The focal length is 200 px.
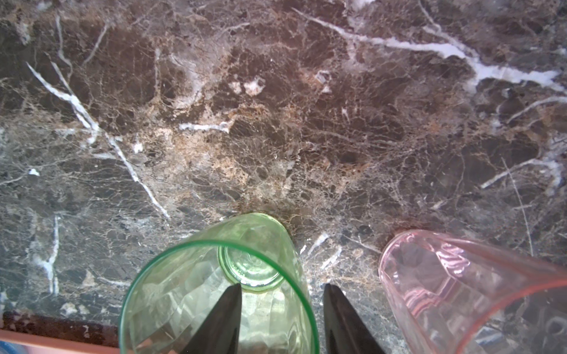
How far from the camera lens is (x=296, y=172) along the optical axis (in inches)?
6.43

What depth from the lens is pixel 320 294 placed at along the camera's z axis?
17.1 centimetres

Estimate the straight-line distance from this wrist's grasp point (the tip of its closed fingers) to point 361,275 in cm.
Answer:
10.3

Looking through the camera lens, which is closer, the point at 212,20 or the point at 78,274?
the point at 212,20

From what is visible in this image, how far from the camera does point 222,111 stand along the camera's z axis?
0.533ft

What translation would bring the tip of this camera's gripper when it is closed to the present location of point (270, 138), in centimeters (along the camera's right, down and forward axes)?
(-0.8, -8.4, 6.8)

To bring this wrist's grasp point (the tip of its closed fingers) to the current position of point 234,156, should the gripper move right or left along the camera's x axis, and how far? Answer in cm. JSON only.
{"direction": "left", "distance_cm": 3.7}

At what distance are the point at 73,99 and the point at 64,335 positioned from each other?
207 mm

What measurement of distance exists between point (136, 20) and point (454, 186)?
0.924ft

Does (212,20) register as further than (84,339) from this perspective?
No

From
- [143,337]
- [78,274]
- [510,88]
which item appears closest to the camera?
[143,337]

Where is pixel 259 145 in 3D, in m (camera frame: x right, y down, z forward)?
(-0.018, -0.029, 0.163)

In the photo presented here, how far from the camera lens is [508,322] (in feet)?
0.54

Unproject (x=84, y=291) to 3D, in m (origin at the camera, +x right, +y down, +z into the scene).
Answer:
(-0.183, 0.094, 0.185)

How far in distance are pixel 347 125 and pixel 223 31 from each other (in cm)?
11.9

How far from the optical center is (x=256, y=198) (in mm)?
167

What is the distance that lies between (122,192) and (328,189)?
17.8 cm

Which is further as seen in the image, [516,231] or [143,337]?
[516,231]

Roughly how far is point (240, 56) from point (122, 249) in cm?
18.7

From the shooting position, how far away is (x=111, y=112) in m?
0.17

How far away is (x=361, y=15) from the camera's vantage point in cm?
15.0

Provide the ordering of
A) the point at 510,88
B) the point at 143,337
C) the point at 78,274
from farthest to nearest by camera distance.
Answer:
the point at 78,274
the point at 510,88
the point at 143,337

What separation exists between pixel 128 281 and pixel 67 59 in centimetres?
18.6

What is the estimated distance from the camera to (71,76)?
167 millimetres

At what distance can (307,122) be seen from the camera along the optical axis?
15.9cm

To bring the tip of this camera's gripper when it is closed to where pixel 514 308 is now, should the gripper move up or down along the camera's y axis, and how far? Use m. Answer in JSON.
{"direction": "down", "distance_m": 0.045}

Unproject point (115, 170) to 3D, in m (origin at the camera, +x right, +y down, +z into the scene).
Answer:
(-0.144, -0.010, 0.173)
